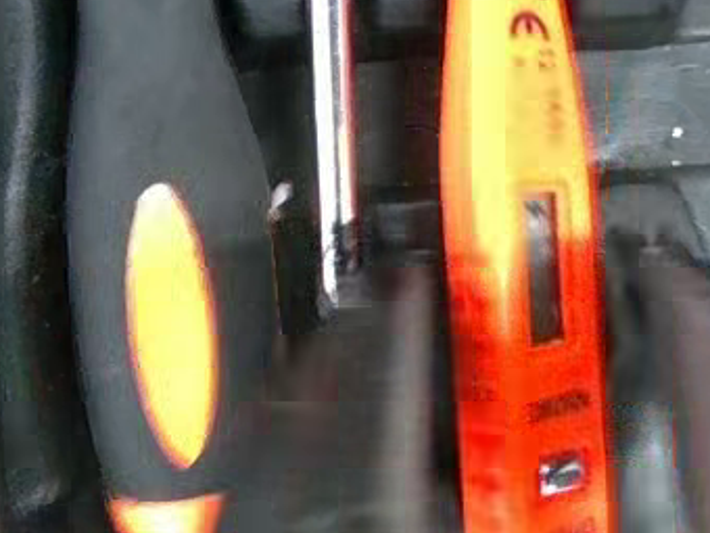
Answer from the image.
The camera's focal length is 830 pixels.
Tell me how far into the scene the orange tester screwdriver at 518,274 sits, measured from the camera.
Around 0.110 m
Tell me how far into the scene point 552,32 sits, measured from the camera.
Around 0.114 m
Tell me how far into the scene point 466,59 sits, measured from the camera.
Around 0.111 m
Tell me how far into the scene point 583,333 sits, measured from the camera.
Around 0.113 m
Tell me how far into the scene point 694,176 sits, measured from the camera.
Around 0.110 m
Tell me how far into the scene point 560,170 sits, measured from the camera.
Around 0.114 m
